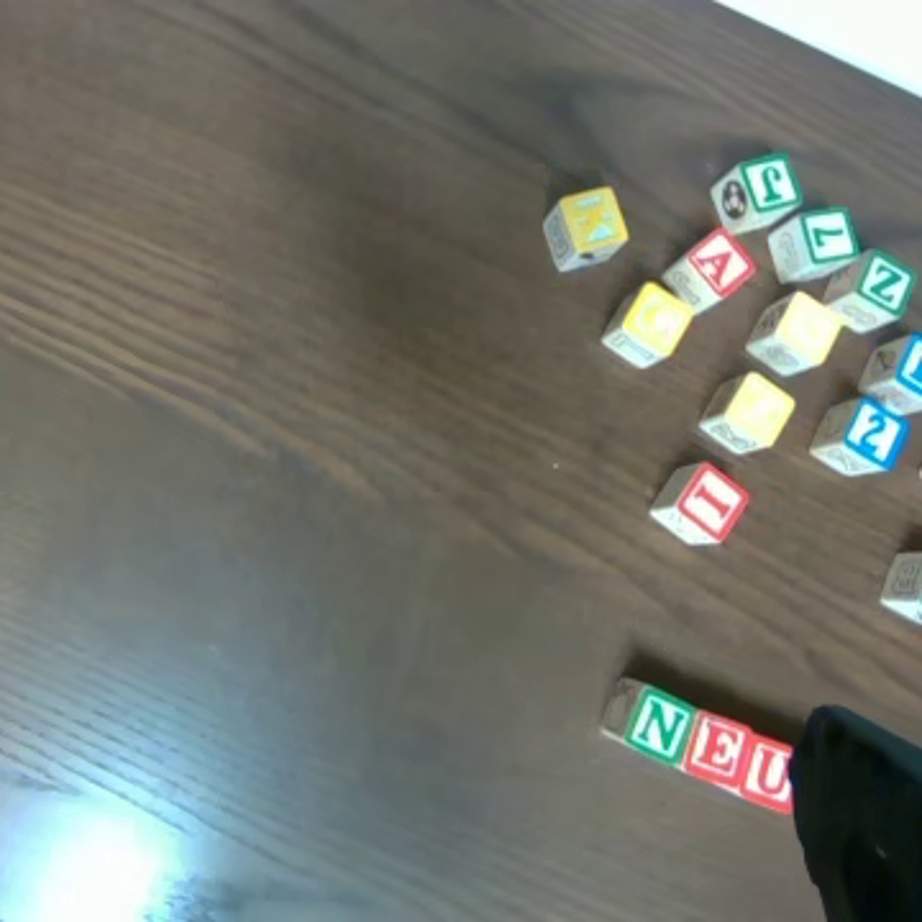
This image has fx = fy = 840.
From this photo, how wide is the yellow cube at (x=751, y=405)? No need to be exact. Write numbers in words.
Four centimetres
